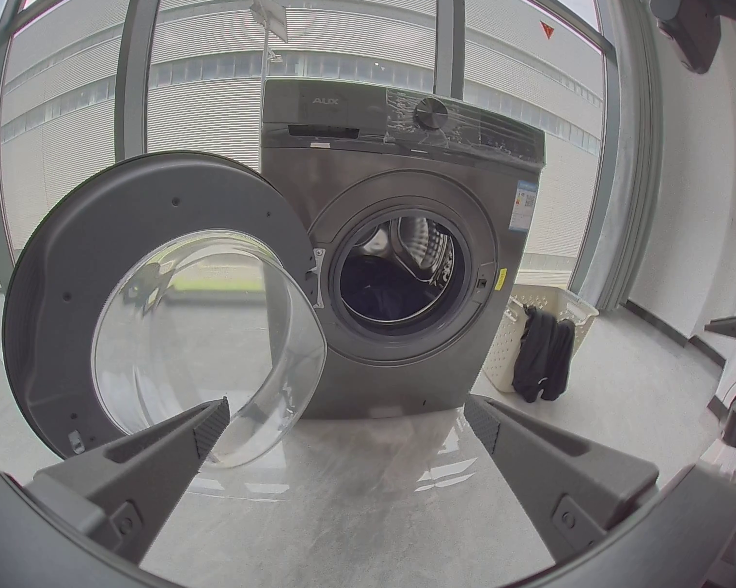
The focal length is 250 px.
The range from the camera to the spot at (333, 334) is 0.57 m.
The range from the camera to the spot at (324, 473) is 0.56 m.
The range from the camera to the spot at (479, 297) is 0.59 m.
